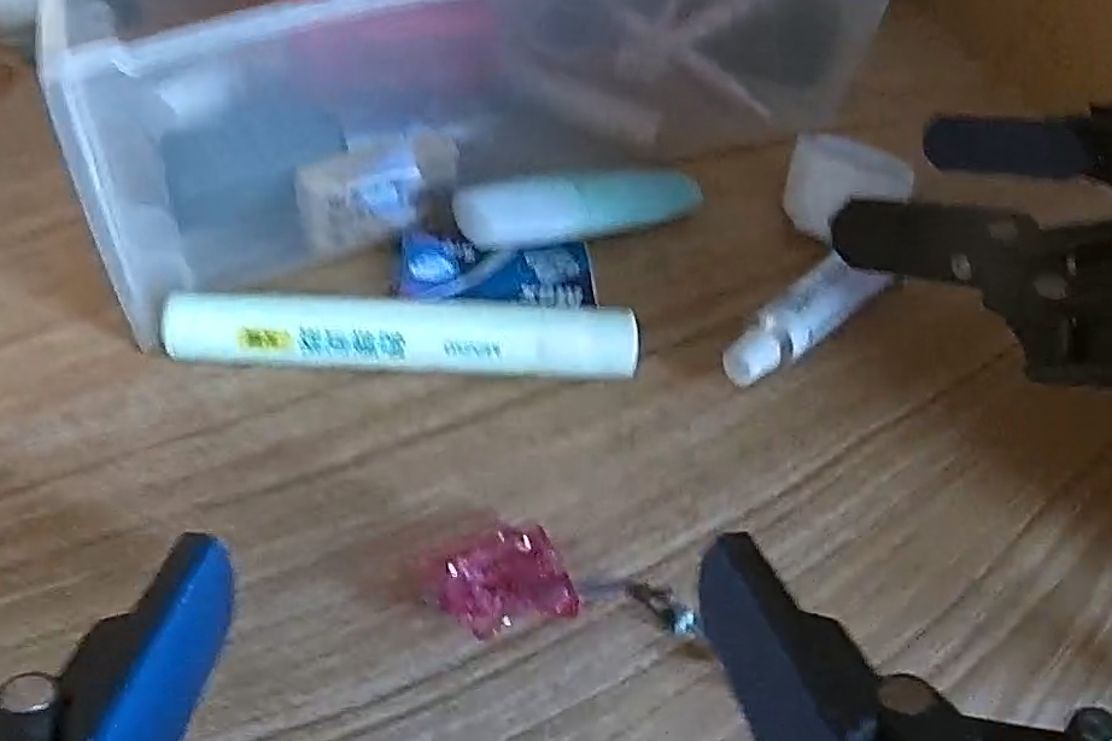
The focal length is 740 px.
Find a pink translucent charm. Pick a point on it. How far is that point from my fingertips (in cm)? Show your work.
Where the fingertips would meet: pixel (464, 546), depth ≈ 13.1 cm
Pink translucent charm: pixel (502, 575), depth ≈ 13.9 cm
Ahead = object depth - fingertip depth = 13.9 - 13.1 = 0.8 cm
Right of the fingertips ≈ 0.7 cm
Down from the fingertips ≈ 0.8 cm
Total distance = √(ahead² + right² + down²) = √(0.8² + 0.7² + 0.8²) = 1.3 cm
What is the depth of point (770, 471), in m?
0.160
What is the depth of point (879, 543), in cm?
14.9
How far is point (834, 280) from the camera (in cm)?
18.1
